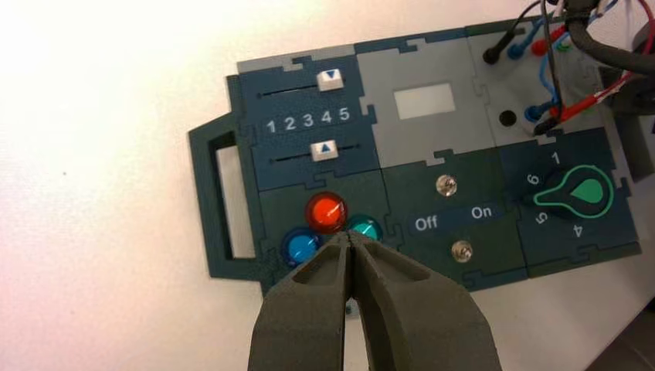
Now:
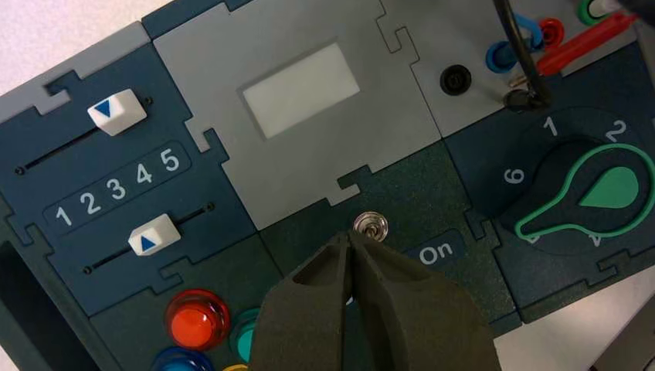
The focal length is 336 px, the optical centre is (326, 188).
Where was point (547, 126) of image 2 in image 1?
[553, 157]
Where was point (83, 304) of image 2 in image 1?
[258, 182]
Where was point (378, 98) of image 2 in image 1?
[465, 116]
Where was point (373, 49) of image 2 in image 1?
[467, 91]
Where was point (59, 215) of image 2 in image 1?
[270, 125]
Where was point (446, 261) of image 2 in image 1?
[487, 220]
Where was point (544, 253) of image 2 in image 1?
[546, 232]
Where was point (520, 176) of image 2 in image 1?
[536, 180]
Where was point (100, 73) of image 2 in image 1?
[323, 61]
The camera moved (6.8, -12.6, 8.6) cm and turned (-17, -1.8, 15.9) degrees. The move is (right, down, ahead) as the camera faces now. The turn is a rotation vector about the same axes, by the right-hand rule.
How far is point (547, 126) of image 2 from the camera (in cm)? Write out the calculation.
Match in image 1: (553, 157)
Lens distortion: small
With the camera's turn undone = (553, 157) rotated by (17, 1.8, -15.9) degrees = (560, -24)
Parallax in y = -24 - 126 = -150 px
Pixels from centre = -24 - 188 = -212 px
Depth = (focal length * move down - pixels from centre * move ahead) / parallax = (336 * (-12.6) - (-212) * 8.6) / (-150) = (-4233.6 - (-1823.2)) / (-150) = -2410.4 / (-150) = 16.1 cm
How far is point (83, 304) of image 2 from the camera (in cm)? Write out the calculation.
Match in image 1: (258, 182)
Lens distortion: small
With the camera's turn undone = (258, 182) rotated by (17, 1.8, -15.9) degrees = (253, 99)
Parallax in y = 99 - 304 = -205 px
Pixels from centre = 99 - 188 = -89 px
Depth = (focal length * move down - pixels from centre * move ahead) / parallax = (336 * (-12.6) - (-89) * 8.6) / (-205) = (-4233.6 - (-765.4)) / (-205) = -3468.2 / (-205) = 16.9 cm
